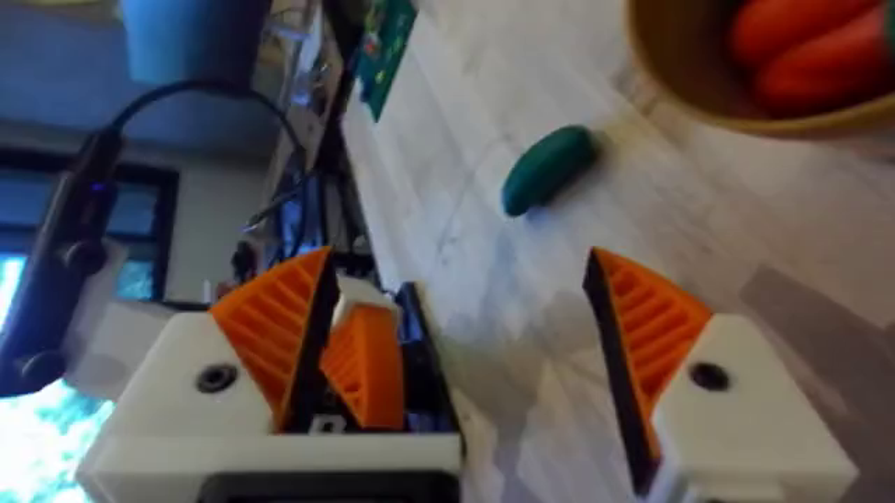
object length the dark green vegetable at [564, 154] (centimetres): 8.1
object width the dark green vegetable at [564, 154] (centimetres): 3.6
